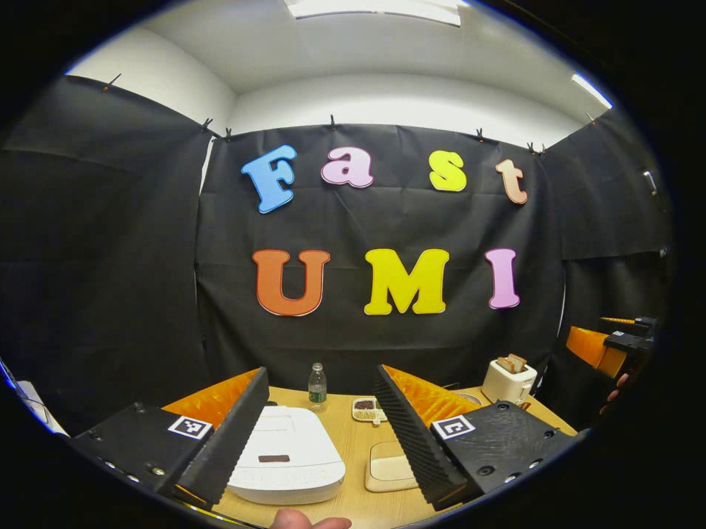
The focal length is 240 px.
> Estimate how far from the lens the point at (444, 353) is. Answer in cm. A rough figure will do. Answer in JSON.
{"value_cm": 85}
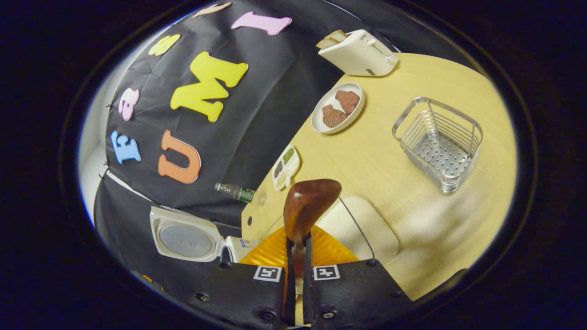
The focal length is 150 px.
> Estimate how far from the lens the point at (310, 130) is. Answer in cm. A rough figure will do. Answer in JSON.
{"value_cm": 51}
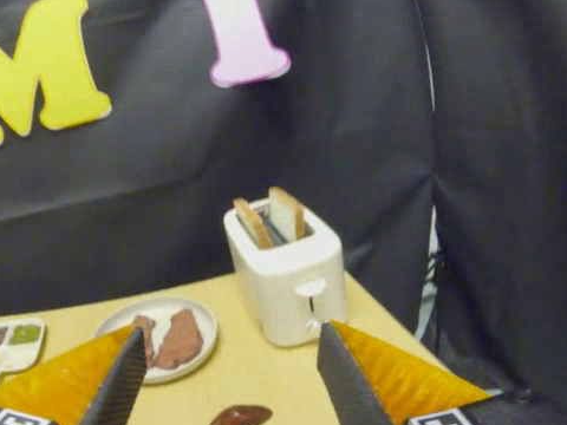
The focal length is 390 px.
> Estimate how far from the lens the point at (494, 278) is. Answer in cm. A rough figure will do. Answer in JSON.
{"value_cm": 83}
